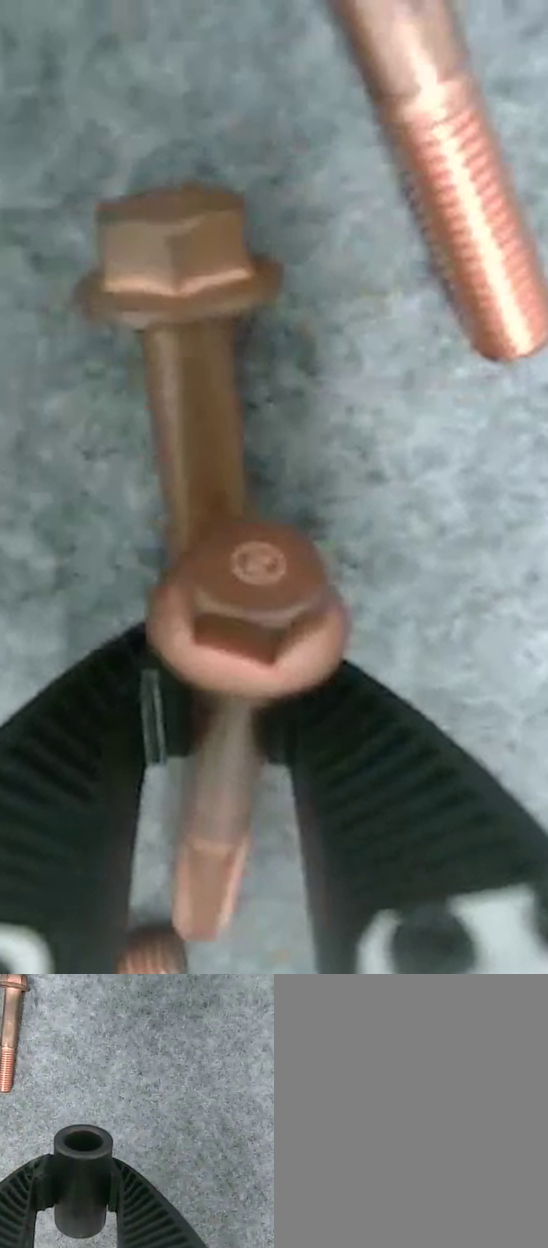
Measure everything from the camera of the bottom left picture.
Could you estimate how far the sleeve seen at column 82, row 1190 is from the camera in mm? Digits only.
=> 116
Could you estimate how far the spot at pixel column 74, row 1231 is from the camera in mm? Digits only.
=> 127
Could you estimate how far the spot at pixel column 4, row 1104 is from the camera in mm? Digits only.
=> 231
Could you estimate how far the spot at pixel column 215, row 1005 is from the camera in mm? Digits only.
=> 223
Could you estimate how far the spot at pixel column 3, row 1127 is from the camera in mm? Digits only.
=> 233
